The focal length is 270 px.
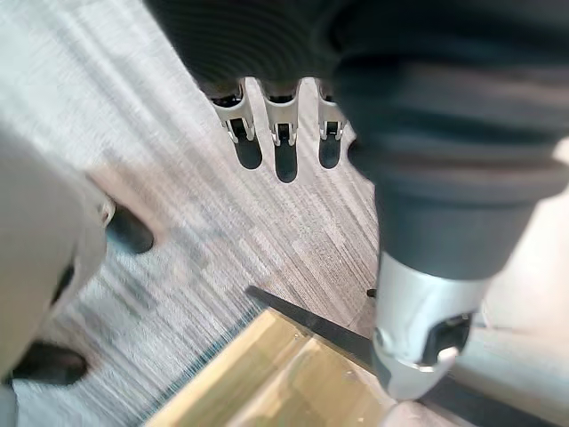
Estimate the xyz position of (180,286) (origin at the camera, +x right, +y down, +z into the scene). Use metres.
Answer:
(-0.234, 0.137, 0.564)

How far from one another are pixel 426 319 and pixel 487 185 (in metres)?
0.034

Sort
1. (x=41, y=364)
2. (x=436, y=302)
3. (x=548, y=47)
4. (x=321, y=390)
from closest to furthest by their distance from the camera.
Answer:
(x=548, y=47) → (x=436, y=302) → (x=321, y=390) → (x=41, y=364)

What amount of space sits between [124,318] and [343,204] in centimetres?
59.6

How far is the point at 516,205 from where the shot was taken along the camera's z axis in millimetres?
51

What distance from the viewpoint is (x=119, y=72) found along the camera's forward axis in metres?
0.533

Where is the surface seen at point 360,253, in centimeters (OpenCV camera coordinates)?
(20.5, 9.8, 80.8)

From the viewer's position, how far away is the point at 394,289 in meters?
0.067

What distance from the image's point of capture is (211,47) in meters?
0.068

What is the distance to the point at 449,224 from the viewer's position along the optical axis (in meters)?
0.054

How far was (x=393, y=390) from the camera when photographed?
3.20 inches

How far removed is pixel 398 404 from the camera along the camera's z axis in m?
0.217

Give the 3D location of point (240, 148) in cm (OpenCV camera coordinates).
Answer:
(-3.0, -4.3, 15.7)

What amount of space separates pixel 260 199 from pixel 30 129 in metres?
0.437

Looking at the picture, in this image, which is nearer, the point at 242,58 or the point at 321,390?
the point at 242,58

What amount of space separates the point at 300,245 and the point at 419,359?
0.639 m

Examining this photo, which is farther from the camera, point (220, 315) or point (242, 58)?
point (220, 315)

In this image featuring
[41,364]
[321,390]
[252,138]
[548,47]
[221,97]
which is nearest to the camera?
[548,47]

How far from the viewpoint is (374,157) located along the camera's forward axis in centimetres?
5.7

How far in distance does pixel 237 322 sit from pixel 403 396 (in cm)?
58.4

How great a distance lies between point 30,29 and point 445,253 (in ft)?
2.416

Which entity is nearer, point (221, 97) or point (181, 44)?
point (181, 44)

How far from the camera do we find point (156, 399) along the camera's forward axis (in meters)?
0.530
